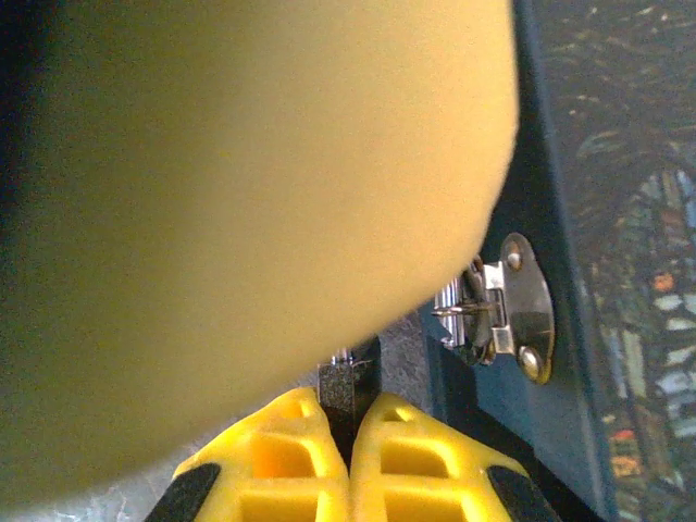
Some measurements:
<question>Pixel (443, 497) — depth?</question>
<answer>5.8 centimeters</answer>
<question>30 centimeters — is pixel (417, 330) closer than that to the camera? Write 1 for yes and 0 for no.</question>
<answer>1</answer>
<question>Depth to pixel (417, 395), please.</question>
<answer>12.5 centimeters</answer>
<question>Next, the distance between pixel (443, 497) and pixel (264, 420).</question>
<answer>3.5 centimeters</answer>
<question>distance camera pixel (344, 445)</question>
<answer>6.9 centimeters</answer>
